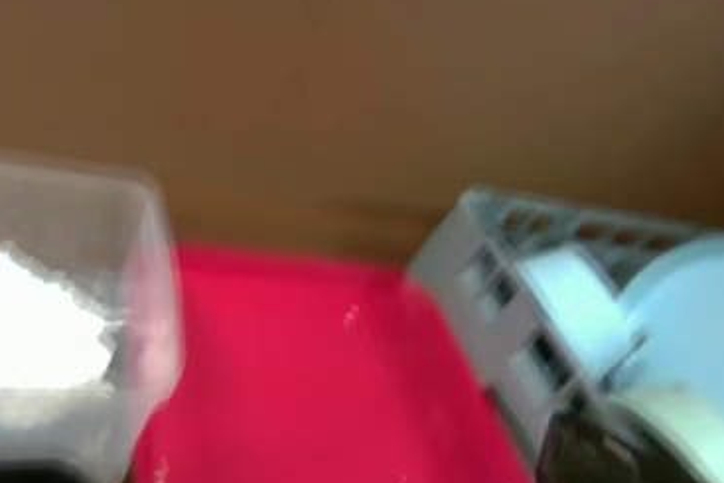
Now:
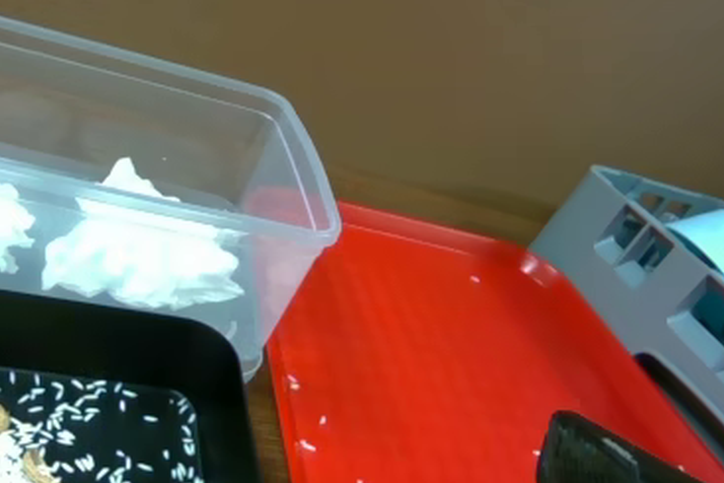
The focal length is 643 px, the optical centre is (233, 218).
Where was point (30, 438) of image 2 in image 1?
out of view
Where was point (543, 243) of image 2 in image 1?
[419, 265]
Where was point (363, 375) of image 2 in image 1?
[227, 454]
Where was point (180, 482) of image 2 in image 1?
out of view
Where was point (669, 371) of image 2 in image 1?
[508, 404]
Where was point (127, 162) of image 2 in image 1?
[6, 252]
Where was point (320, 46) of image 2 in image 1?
[202, 89]
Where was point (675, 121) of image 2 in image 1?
[549, 129]
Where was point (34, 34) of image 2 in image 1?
out of view
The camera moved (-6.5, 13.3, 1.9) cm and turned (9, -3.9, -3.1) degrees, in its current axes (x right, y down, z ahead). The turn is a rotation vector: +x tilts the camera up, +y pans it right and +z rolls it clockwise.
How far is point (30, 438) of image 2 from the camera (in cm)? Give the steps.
Match in image 1: out of view, so can't triangulate
Depth: about 28.0 cm
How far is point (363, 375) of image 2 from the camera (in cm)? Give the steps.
Match in image 1: (227, 454)
Lens distortion: small
Corrected for the turn = (227, 454) rotated by (-9, 3.9, 3.1) degrees = (255, 577)
Disparity in y = 577 - 375 = 202 px
Pixels from centre = 577 - 218 = 359 px
Depth = (focal length * move down - pixels from centre * move ahead) / disparity = (643 * 13.3 - 359 * 1.9) / 202 = (8551.9 - 682.1) / 202 = 7869.8 / 202 = 39.0 cm
